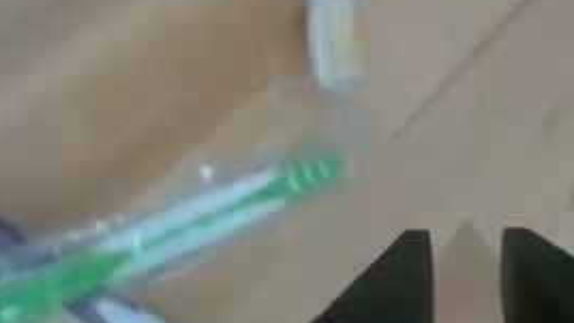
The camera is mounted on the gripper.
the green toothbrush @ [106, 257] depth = 19.9 cm
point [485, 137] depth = 26.1 cm
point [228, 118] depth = 22.4 cm
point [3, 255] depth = 19.6 cm
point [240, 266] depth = 22.2 cm
